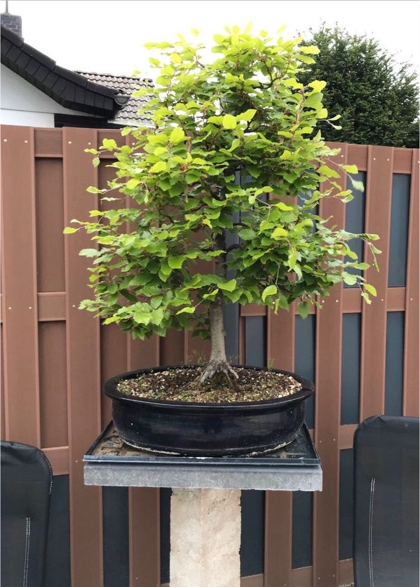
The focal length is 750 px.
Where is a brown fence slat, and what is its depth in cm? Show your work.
Location: (377, 280)
Endpoints: (372, 415), (382, 148)
Size in the image = sqrt((382 - 372)^2 + (415 - 148)^2) = 267 px
True size: about 82.4 cm
Depth = focal length * true size / size in the image = 750 * 82.4 / 267 = 231.5 cm
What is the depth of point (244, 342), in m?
2.19
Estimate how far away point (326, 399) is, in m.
2.28
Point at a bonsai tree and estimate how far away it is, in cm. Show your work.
Location: (211, 195)
Endpoints: (162, 335), (277, 36)
Size in the image = sqrt((277 - 162)^2 + (335 - 36)^2) = 320 px
True size: about 70.9 cm
Depth = focal length * true size / size in the image = 750 * 70.9 / 320 = 166.2 cm
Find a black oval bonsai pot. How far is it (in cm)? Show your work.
Location: (206, 422)
Endpoints: (113, 418), (302, 422)
Size in the image = sqrt((302 - 113)^2 + (422 - 418)^2) = 189 px
True size: about 41.0 cm
Depth = focal length * true size / size in the image = 750 * 41.0 / 189 = 162.7 cm
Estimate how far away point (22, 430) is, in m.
2.02
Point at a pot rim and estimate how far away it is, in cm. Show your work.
Location: (204, 405)
Endpoints: (103, 388), (312, 392)
Size in the image = sqrt((312 - 103)^2 + (392 - 388)^2) = 209 px
True size: about 47.1 cm
Depth = focal length * true size / size in the image = 750 * 47.1 / 209 = 169.0 cm
